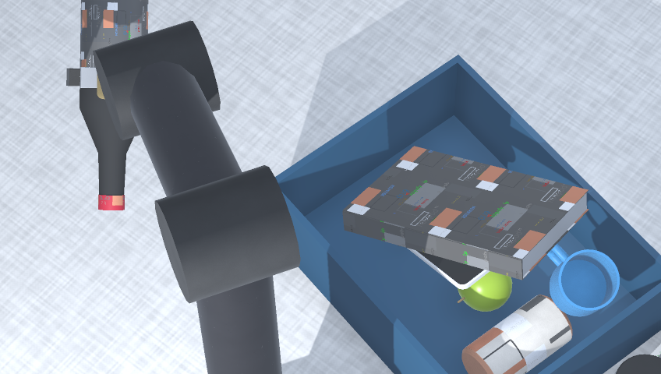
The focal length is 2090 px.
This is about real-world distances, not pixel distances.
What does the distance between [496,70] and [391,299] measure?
36.6 centimetres

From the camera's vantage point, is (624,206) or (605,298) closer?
(605,298)

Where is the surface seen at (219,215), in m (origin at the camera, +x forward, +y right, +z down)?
(1.795, -0.095, 0.024)

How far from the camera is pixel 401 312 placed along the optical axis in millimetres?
2527

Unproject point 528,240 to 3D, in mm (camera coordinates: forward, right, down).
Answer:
(2347, 222, 60)

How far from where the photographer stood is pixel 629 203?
8.553 ft

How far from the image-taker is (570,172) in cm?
249.1

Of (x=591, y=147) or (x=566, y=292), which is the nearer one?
(x=566, y=292)

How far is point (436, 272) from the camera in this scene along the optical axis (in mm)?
2556

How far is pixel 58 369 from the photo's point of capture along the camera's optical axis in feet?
8.188

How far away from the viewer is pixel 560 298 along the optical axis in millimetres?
2391

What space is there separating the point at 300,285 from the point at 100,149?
1.087ft

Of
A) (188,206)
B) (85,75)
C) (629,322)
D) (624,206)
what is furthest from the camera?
(624,206)

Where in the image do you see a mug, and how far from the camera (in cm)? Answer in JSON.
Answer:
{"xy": [582, 280], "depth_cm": 245.4}

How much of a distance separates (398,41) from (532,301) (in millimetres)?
448

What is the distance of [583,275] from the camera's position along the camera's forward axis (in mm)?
2455

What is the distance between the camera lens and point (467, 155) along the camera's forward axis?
264.3cm

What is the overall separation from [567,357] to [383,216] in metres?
0.266
